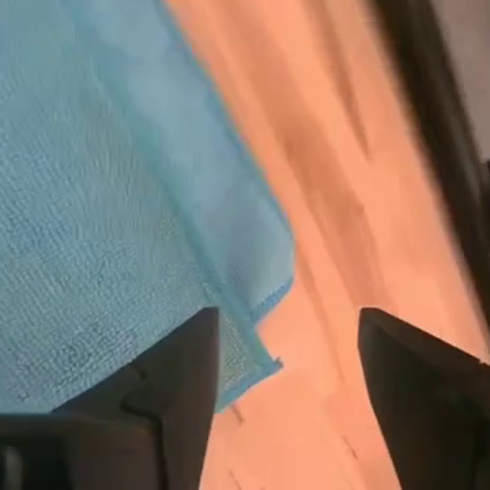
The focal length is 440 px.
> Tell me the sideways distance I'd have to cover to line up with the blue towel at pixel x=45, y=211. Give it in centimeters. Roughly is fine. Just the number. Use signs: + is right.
-8
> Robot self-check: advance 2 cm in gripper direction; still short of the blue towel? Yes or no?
Yes
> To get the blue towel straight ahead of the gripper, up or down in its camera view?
up
